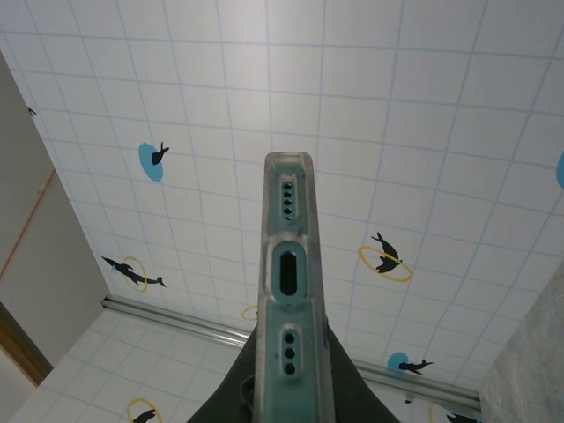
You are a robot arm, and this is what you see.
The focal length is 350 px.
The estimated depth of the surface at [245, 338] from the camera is 845 millimeters.
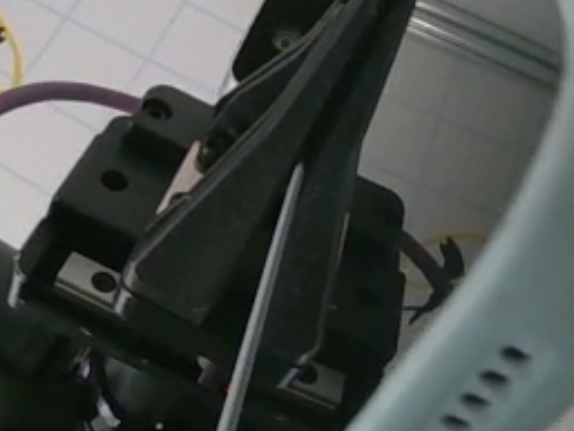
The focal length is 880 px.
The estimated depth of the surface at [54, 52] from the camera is 827 millimeters.
